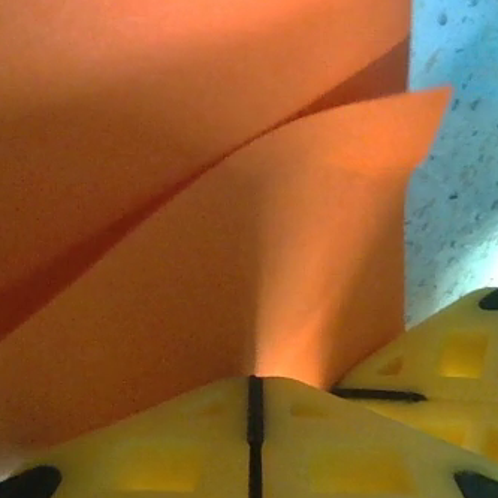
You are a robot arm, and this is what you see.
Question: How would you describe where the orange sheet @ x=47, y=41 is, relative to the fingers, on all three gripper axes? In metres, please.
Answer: left: 0.020, up: 0.061, back: 0.013

